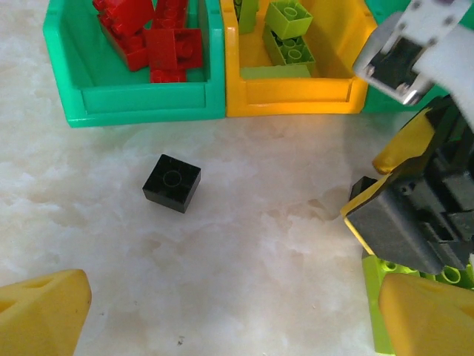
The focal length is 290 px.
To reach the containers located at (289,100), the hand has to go right.
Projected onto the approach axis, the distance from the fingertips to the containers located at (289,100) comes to 7 in.
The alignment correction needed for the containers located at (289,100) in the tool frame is 2 in to the right and 1 in up.
